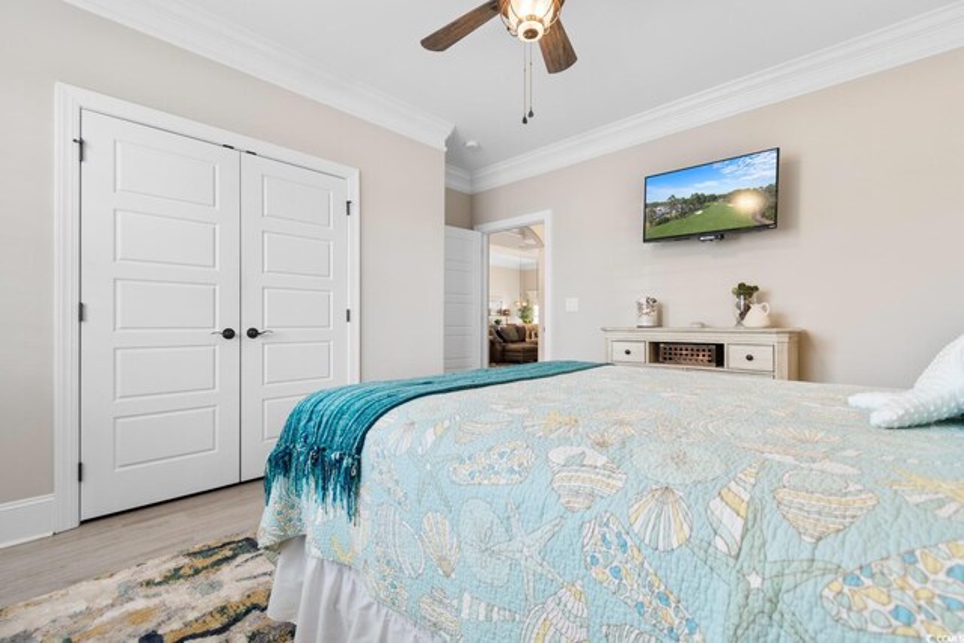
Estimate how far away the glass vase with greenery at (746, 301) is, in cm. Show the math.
Edge pixels: (752, 284), (736, 325)
True span ≈ 31.4 cm
Span in pixels = √((752 - 736)² + (325 - 284)²) = 44 px
Focal length ≈ 440 px
Depth = focal length × true span / span in pixels = 440 × 31.4 / 44 = 314.0 cm
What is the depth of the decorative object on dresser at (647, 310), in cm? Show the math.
Edge pixels: (647, 296), (647, 327)
True span ≈ 25.8 cm
Span in pixels = 327 - 296 = 31 px
Depth = focal length × true span / span in pixels = 440 × 25.8 / 31 = 366.2 cm
